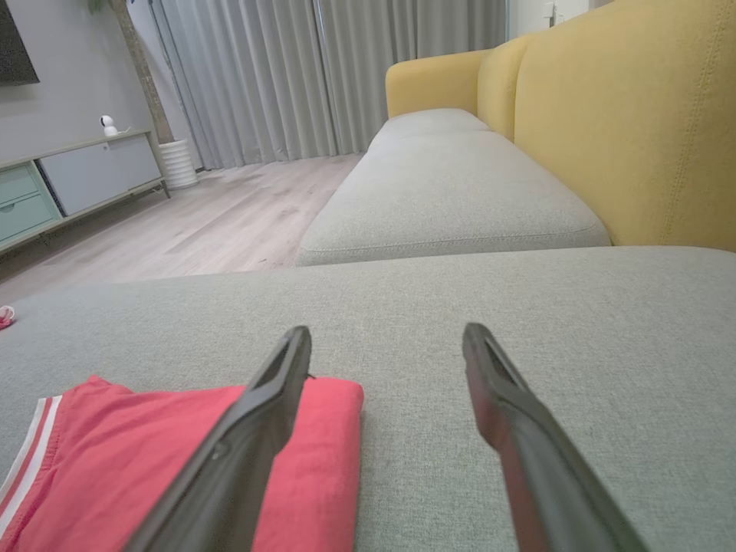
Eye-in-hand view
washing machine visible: False
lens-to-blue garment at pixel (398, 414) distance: Blue garment not visible
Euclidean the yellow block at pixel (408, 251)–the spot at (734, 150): Yellow block not visible
